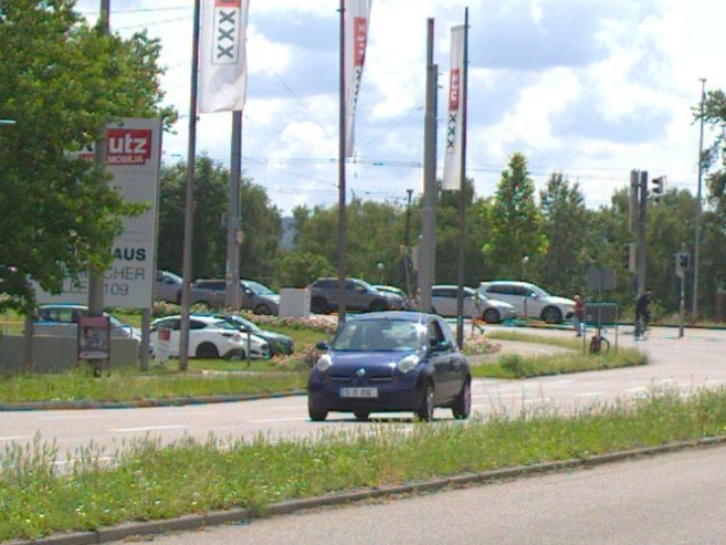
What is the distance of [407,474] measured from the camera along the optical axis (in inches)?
1085

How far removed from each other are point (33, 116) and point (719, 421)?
34182 mm

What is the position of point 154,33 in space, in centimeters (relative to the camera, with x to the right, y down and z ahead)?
(-420, -478, 7622)

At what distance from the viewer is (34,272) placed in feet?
243

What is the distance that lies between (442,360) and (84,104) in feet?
73.7

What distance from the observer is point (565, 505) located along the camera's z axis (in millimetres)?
26767

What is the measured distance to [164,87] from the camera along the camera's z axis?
7547 centimetres

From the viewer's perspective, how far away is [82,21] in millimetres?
75600

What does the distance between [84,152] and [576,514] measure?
48.7 metres

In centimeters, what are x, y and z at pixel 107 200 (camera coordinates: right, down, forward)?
(-496, -138, 7346)

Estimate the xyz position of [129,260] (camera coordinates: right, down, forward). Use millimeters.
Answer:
(-4649, -242, 75467)

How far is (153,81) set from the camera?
75.7 meters

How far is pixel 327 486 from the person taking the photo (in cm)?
2537

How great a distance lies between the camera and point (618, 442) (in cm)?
3452

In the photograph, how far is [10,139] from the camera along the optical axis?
73.0 metres
